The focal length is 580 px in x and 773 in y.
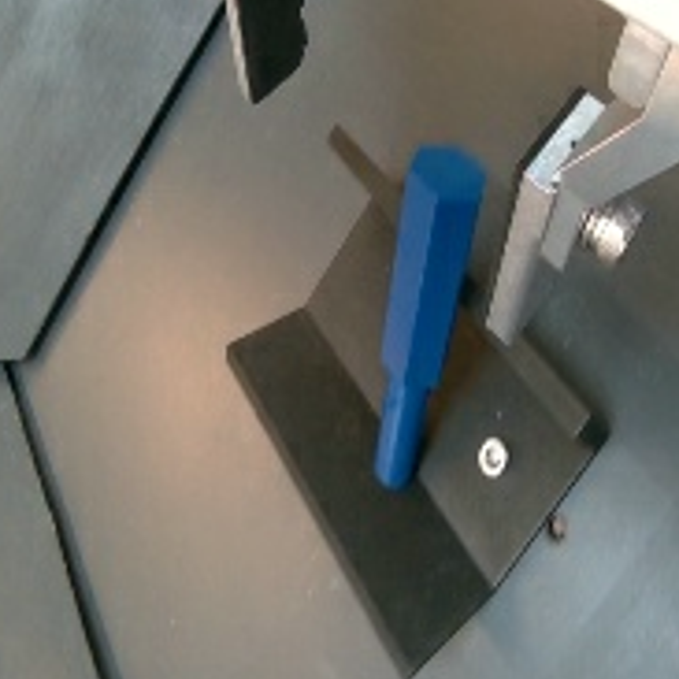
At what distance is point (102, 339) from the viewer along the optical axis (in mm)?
346

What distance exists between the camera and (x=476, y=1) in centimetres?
24.8

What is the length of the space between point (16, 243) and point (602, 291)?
0.330 m

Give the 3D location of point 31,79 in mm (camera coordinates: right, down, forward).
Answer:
(-179, -113, 331)

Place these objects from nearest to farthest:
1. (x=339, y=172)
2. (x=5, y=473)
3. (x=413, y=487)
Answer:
(x=413, y=487)
(x=339, y=172)
(x=5, y=473)

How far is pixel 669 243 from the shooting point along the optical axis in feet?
0.646

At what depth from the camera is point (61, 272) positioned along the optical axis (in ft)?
1.178

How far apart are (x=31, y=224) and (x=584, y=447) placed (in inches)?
12.68

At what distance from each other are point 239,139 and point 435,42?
11.4cm

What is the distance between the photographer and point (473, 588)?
0.205m

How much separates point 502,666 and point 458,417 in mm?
67

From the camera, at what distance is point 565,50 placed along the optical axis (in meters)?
0.225

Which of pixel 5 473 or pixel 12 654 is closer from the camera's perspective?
pixel 12 654

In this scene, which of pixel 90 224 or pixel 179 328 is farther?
pixel 90 224

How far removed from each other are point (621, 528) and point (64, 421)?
1.001 feet

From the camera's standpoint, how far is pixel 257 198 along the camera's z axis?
0.298 m

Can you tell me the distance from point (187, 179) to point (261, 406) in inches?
5.59

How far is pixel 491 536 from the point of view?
0.685 feet

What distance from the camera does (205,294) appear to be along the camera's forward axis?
30.7 centimetres

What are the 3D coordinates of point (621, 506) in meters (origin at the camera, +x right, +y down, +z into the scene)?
(0.095, 0.042, 0.194)

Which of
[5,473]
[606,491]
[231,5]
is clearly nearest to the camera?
[231,5]

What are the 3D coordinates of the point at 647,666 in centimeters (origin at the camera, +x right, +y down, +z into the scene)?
(9.8, 7.8, 18.5)

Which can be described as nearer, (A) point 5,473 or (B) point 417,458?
(B) point 417,458
